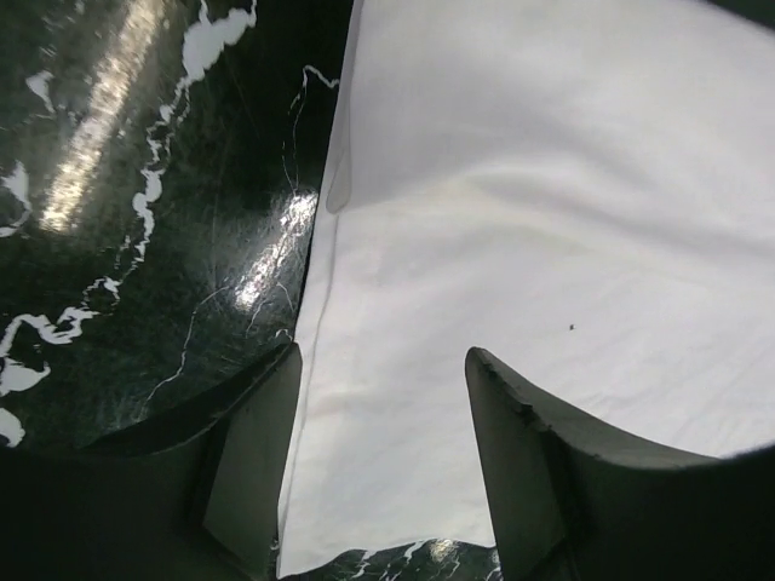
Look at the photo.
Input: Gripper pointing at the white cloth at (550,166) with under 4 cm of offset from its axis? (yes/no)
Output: no
